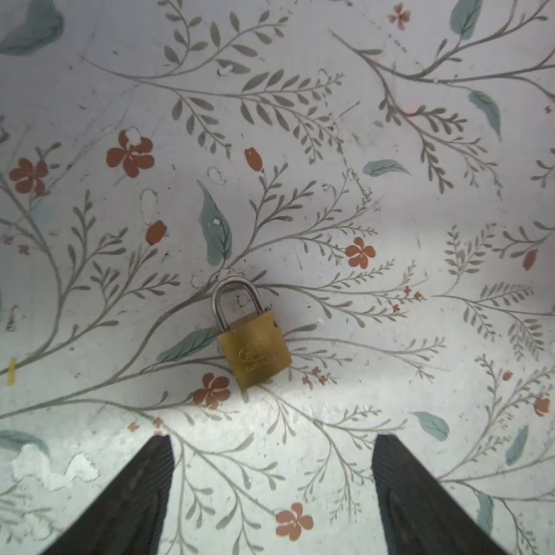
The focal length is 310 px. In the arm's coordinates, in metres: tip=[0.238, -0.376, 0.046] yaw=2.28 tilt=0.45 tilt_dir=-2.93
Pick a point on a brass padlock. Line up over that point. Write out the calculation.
Brass padlock: pixel (251, 340)
Where the gripper would land: (247, 390)
Offset right in the picture ≈ 0.000 m
Offset up in the picture ≈ 0.024 m
Picture right, in the arm's axes = (cos(yaw), sin(yaw)) = (cos(2.28), sin(2.28)) = (-0.651, 0.759)
Picture up, in the arm's axes = (-sin(yaw), cos(yaw)) = (-0.759, -0.651)
Move = offset right × picture right + offset up × picture up = 0.000 × (-0.651, 0.759) + 0.024 × (-0.759, -0.651) = (-0.018, -0.016) m
Goal = tip + move = (0.238, -0.376) + (-0.018, -0.016) = (0.220, -0.392) m
Distance to move = √((-0.018)² + (-0.016)²) = 0.024 m
Lined up already (within 0.02 m)? 0.024 ≥ 0.02, so no
